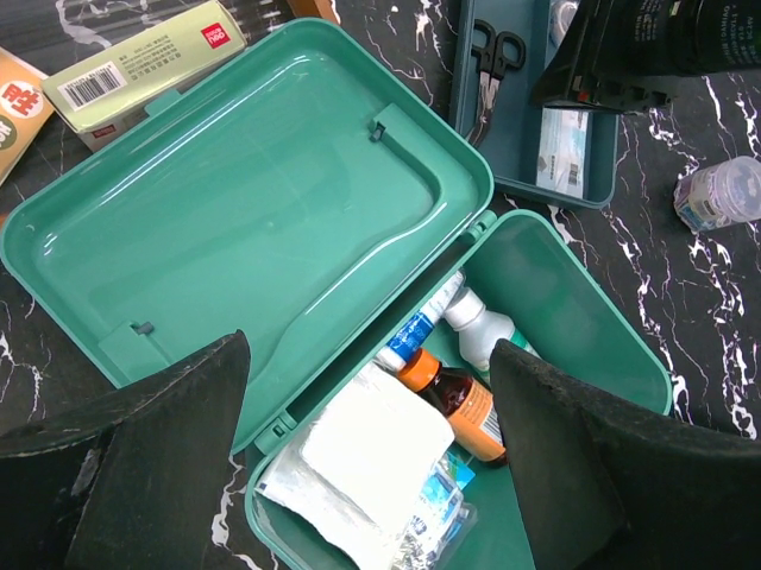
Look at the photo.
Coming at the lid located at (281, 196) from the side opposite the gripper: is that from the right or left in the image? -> left
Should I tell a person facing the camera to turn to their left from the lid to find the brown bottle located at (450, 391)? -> yes
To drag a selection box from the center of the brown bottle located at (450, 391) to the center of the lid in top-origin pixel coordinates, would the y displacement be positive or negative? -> negative
